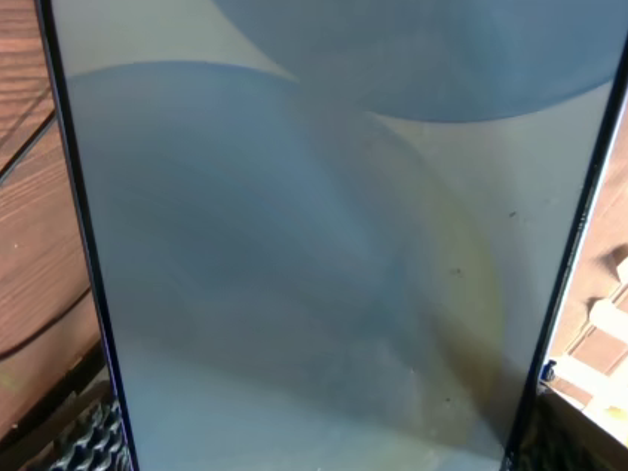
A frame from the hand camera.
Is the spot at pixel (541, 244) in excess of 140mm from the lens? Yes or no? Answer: No.
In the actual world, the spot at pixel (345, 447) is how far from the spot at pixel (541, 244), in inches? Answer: About 2.0in.
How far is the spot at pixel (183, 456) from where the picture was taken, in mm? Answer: About 93mm.
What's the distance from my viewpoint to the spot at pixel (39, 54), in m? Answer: About 0.262m.
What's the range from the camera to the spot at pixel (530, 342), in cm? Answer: About 7.9cm.
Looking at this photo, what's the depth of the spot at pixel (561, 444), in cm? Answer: About 7.5cm.
